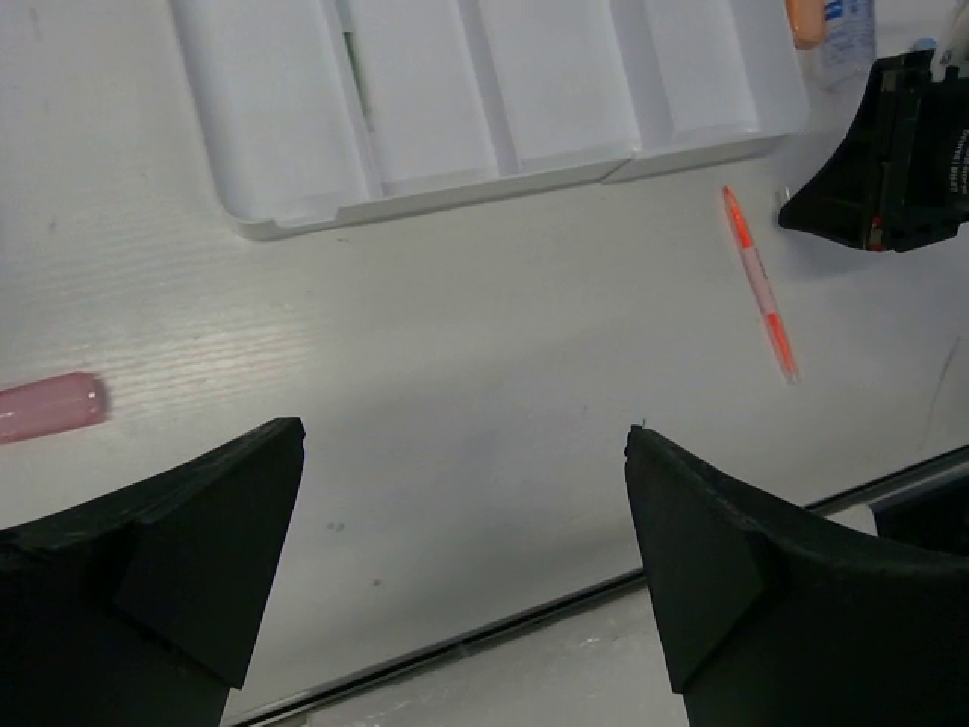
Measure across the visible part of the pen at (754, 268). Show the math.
Real size: about 14.6 cm
Opposite edges: (725, 186), (795, 382)
Apparent size = sqrt((795 - 725)^2 + (382 - 186)^2) = 208 px
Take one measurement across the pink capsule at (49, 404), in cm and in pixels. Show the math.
Real size: about 2.6 cm
Opposite edges: (44, 380), (56, 432)
Apparent size = sqrt((56 - 44)^2 + (432 - 380)^2) = 53 px
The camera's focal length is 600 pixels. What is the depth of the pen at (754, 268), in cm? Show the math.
Depth = focal length * real size / apparent size = 600 * 14.6 / 208 = 42.1 cm
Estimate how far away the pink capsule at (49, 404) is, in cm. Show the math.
Depth = focal length * real size / apparent size = 600 * 2.6 / 53 = 29.4 cm
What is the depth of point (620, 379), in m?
0.382
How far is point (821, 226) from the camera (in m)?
0.378
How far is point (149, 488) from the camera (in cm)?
9.7
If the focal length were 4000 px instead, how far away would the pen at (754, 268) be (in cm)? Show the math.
Depth = focal length * real size / apparent size = 4000 * 14.6 / 208 = 280.8 cm
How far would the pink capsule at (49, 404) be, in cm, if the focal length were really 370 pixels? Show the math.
Depth = focal length * real size / apparent size = 370 * 2.6 / 53 = 18.2 cm
